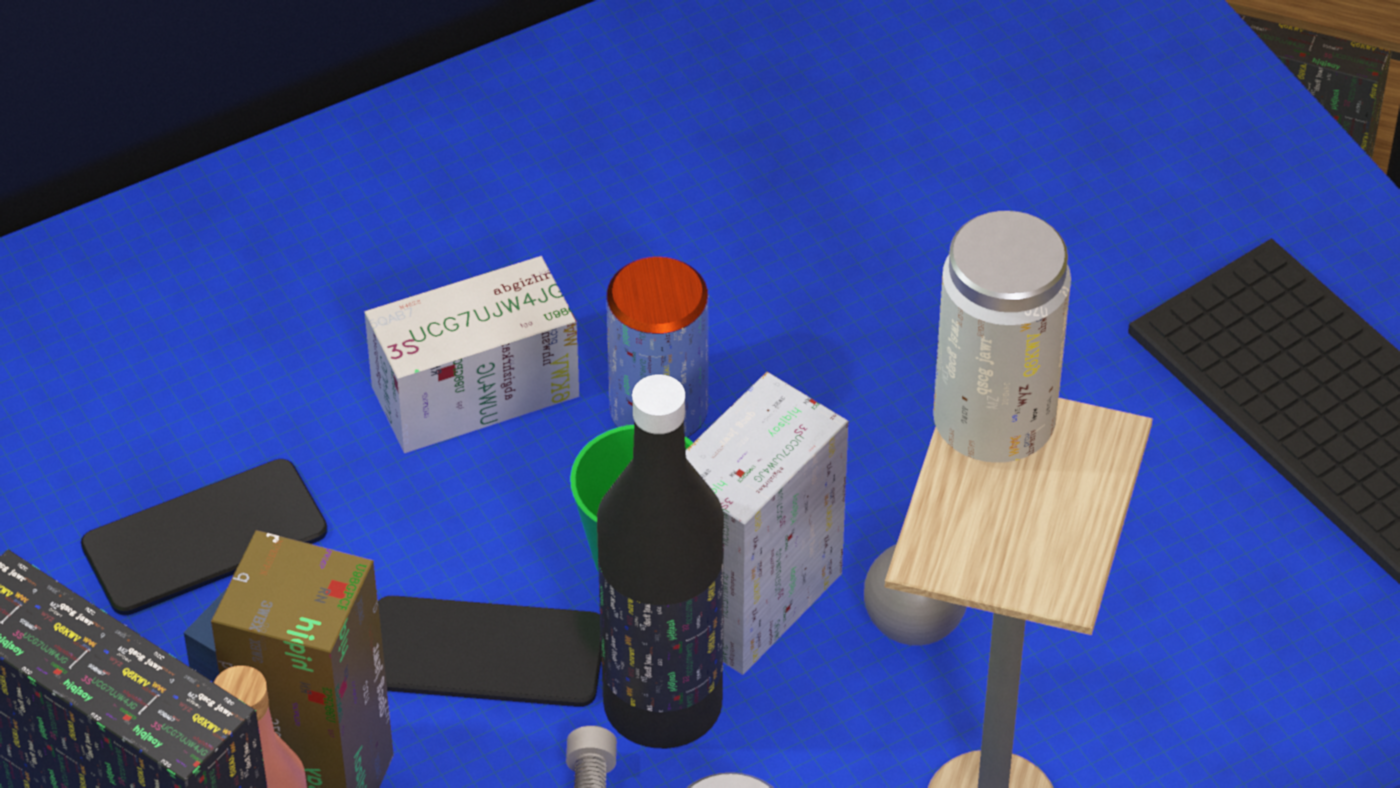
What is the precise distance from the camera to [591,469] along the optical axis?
2.601 metres

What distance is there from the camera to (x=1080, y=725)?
100.39 inches

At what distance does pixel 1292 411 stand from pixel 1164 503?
0.111 m

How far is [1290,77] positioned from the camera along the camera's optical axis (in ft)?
9.558

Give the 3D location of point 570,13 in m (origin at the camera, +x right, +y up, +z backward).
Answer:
(-0.094, 0.278, -2.956)

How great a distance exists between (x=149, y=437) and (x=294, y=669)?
1.264 ft

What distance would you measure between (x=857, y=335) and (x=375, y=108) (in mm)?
401

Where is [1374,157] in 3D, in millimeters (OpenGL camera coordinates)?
(646, 227, -3880)

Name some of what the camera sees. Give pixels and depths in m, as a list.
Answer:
- jar [1001, 336]: 2.195 m

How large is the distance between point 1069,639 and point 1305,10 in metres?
1.165

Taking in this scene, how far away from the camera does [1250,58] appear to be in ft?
9.599

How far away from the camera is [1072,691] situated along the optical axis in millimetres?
2567

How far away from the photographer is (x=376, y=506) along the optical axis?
2.663 m

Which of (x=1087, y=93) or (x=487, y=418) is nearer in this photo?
(x=487, y=418)

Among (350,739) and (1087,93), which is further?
(1087,93)

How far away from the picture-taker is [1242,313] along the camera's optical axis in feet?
9.026

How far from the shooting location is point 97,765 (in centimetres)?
221.9
